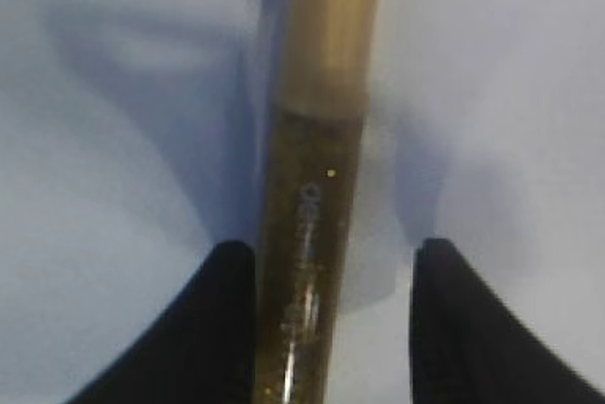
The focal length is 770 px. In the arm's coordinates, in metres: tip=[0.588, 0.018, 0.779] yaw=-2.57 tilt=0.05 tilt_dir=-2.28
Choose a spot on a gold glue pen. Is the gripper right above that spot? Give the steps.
Gold glue pen: pixel (317, 213)
Going straight down, the gripper lands at: (337, 319)
Gap right in the picture ≈ -0.003 m
Gap up in the picture ≈ 0.017 m
Picture right, in the arm's axes = (cos(yaw), sin(yaw)) = (cos(-2.57), sin(-2.57)) = (-0.841, -0.541)
Picture up, in the arm's axes = (-sin(yaw), cos(yaw)) = (0.541, -0.841)
Move = gap right * picture right + gap up * picture up = -0.003 * (-0.841, -0.541) + 0.017 * (0.541, -0.841) = (0.012, -0.013) m
New position = tip + move = (0.588, 0.018) + (0.012, -0.013) = (0.600, 0.005) m
Length of the move = sqrt(0.012^2 + (-0.013)^2) = 0.018 m
Lined up (within 0.02 m)? 0.018 < 0.02, so yes
